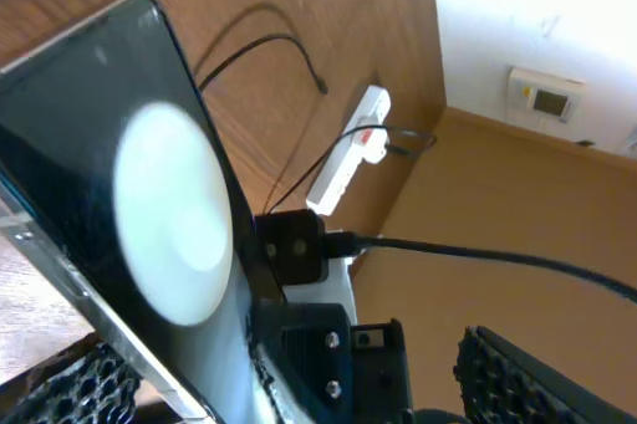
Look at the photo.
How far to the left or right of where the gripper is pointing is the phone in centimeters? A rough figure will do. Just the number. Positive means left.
+4
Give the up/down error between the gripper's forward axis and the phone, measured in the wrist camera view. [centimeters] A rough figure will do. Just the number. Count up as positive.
+6
